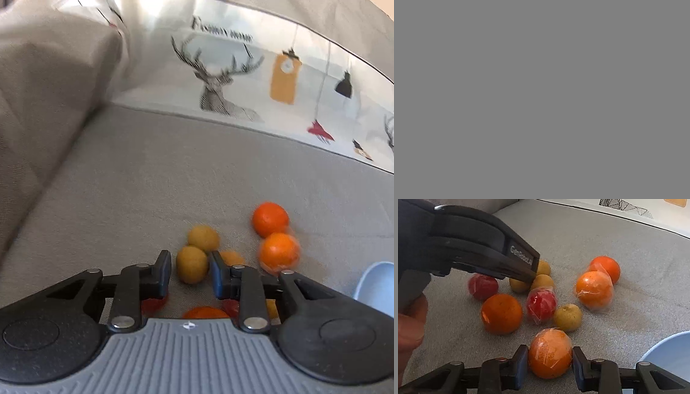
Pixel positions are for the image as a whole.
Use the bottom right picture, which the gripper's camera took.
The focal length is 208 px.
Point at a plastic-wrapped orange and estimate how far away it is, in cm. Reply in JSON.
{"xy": [550, 354], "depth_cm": 12.9}
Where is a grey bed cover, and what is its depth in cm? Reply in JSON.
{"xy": [649, 296], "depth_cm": 23.1}
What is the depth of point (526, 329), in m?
0.199
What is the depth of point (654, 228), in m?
0.350
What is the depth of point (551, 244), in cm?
30.0
